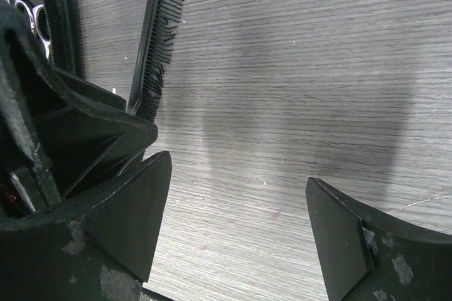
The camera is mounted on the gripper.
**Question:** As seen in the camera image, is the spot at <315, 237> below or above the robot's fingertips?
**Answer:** Below

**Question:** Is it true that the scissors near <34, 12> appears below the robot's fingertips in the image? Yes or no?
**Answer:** No

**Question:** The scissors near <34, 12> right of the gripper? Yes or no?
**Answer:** No

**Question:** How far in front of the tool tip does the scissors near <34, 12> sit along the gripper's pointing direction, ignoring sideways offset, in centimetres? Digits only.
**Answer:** 12.6

